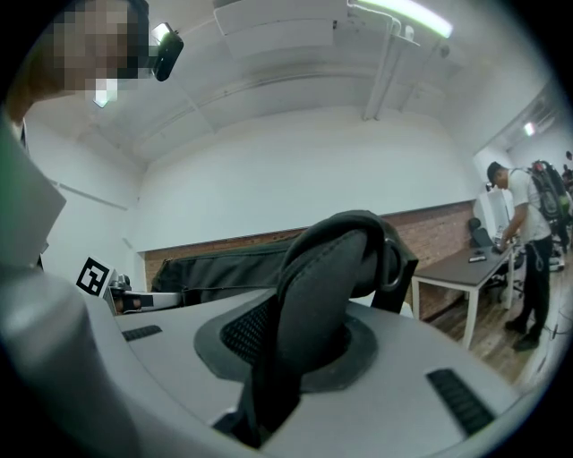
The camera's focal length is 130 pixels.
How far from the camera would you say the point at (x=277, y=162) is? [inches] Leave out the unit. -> 51.9
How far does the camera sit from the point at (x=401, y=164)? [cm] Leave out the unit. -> 113.9
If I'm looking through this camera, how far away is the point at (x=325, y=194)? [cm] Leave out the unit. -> 120.6
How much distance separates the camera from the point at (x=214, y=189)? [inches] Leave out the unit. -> 53.9
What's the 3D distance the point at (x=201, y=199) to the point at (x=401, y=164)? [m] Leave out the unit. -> 2.276
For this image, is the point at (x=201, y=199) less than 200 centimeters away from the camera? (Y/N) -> Y
